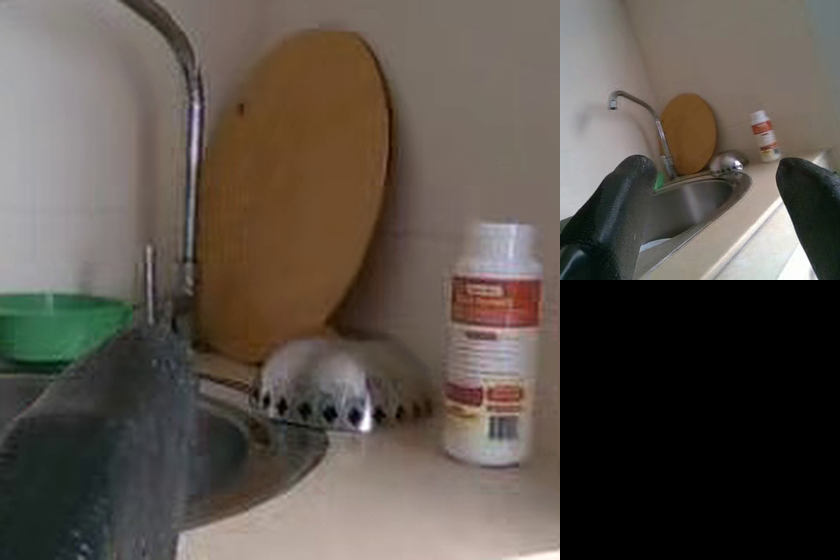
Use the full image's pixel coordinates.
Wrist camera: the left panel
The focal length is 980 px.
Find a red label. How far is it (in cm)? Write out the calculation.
Position in the image: (495, 300)
Endpoints: (452, 302), (539, 302)
Span in the image = 539 - 452 = 87 px
Actual span ≈ 4.7 cm
Depth = focal length · actual span / span in the image = 980 · 4.7 / 87 = 52.9 cm
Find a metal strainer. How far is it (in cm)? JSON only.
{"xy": [343, 382], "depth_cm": 61.1}
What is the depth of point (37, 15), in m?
0.842
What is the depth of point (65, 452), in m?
0.069
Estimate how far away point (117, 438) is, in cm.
7.1
